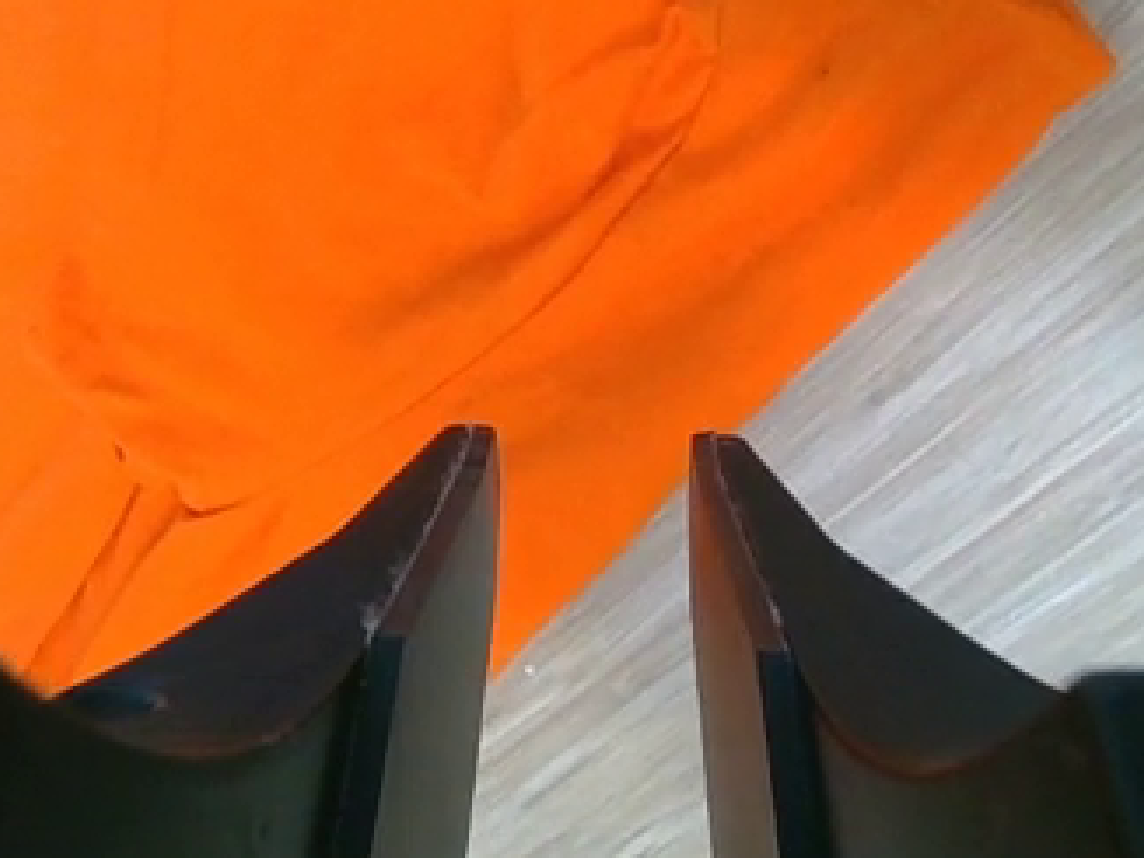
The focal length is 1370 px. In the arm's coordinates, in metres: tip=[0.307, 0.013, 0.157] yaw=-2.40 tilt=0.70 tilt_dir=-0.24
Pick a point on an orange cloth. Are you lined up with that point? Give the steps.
Orange cloth: at (400, 92)
Where the gripper would land, going straight down: (893, 197)
Offset right in the picture ~ -0.107 m
Offset up in the picture ~ 0.014 m
Picture right, in the arm's axes = (cos(yaw), sin(yaw)) = (cos(-2.40), sin(-2.40)) = (-0.737, -0.675)
Picture up, in the arm's axes = (-sin(yaw), cos(yaw)) = (0.675, -0.737)
Move = offset right * picture right + offset up * picture up = -0.107 * (-0.737, -0.675) + 0.014 * (0.675, -0.737) = (0.088, 0.062) m
New position = tip + move = (0.307, 0.013) + (0.088, 0.062) = (0.395, 0.075) m
Length of the move = sqrt(0.088**2 + 0.062**2) = 0.108 m
Lined up (within 0.02 m)? 0.108 >= 0.02, so no
